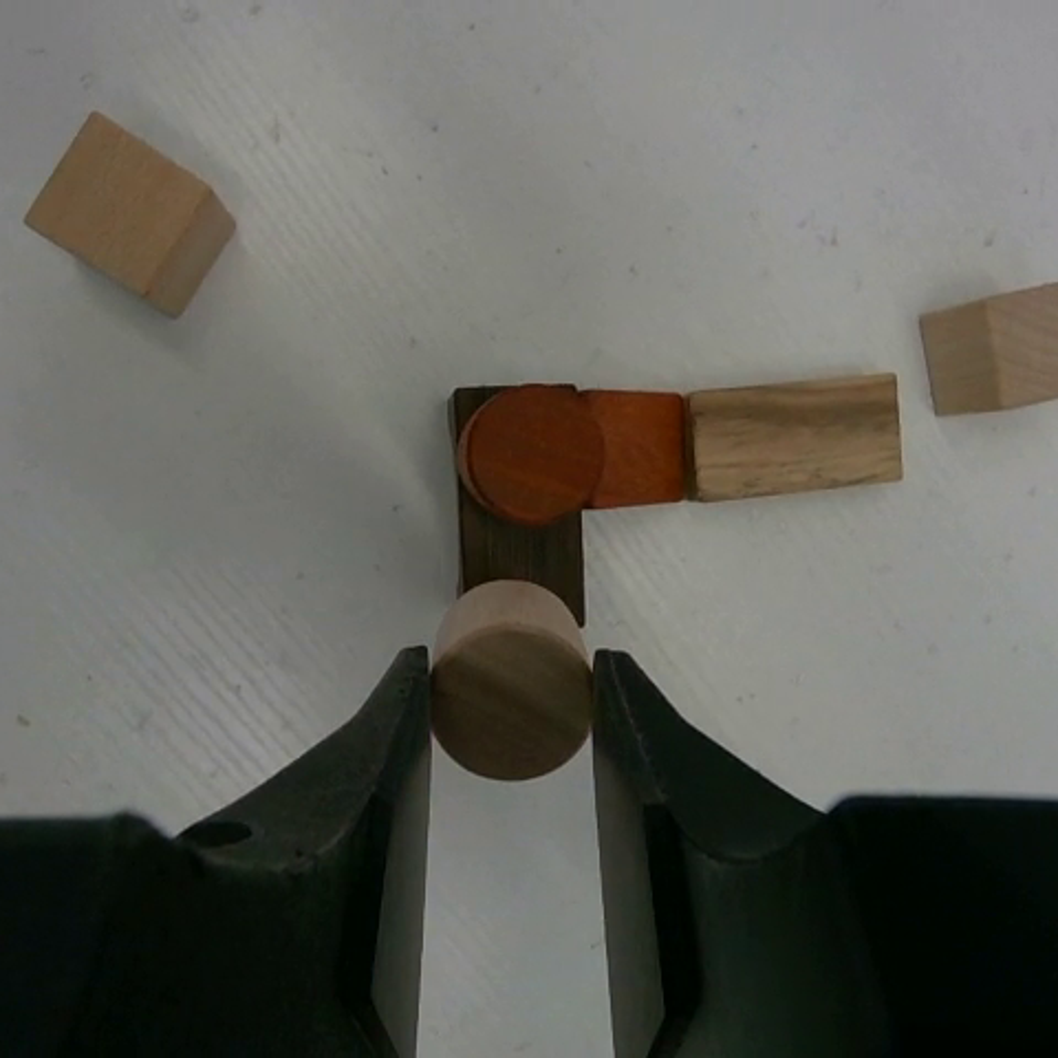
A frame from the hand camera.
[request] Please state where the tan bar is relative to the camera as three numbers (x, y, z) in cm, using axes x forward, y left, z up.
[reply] [23.3, -7.2, 2.8]
